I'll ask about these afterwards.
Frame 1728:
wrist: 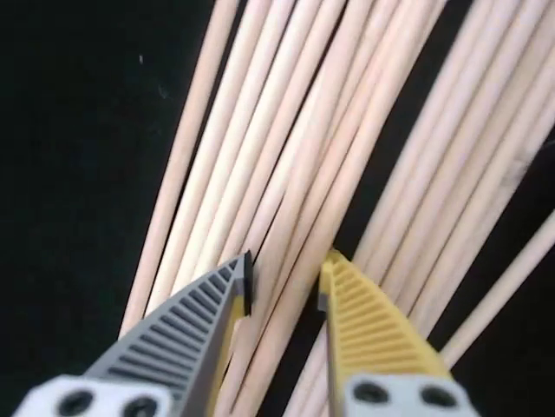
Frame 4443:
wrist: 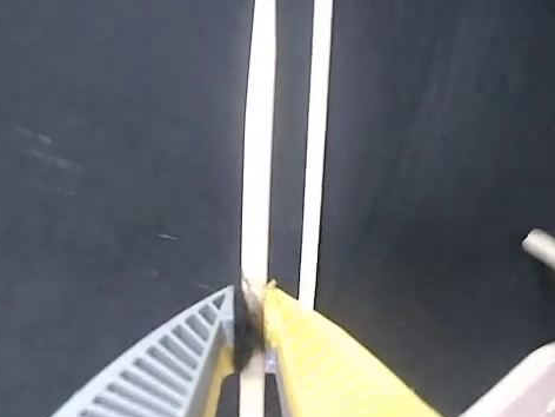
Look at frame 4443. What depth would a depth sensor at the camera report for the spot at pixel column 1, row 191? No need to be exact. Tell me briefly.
I'd estimate 19 cm.
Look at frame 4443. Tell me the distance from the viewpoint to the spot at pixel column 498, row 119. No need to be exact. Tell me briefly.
It's 20 cm away.
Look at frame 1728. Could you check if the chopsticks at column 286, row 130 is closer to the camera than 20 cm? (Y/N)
Y
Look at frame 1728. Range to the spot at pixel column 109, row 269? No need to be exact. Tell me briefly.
13 cm from the camera.
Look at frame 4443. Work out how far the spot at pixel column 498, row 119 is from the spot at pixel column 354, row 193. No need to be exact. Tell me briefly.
It's about 6 cm.
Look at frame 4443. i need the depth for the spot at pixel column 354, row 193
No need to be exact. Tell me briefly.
The spot at pixel column 354, row 193 sits about 20 cm away.
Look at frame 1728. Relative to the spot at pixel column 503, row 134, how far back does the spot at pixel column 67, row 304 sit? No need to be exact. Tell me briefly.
Approximately 3 cm.
